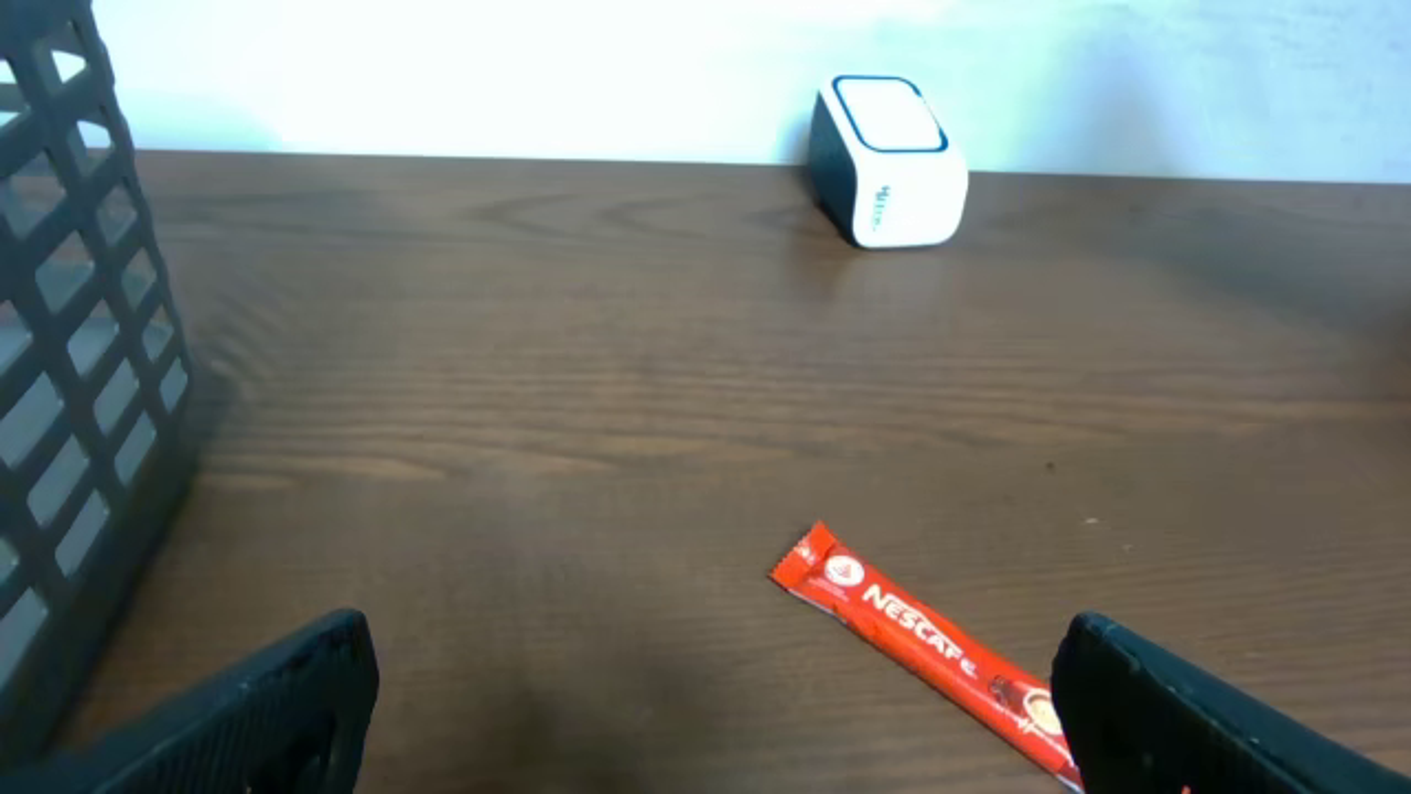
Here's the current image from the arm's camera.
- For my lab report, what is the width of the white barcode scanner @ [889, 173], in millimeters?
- 115 millimeters
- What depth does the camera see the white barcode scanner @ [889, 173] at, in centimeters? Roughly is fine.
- 48 centimeters
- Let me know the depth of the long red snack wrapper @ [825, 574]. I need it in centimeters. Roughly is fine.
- 28 centimeters
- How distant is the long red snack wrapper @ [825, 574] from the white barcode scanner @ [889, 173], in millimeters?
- 307 millimeters
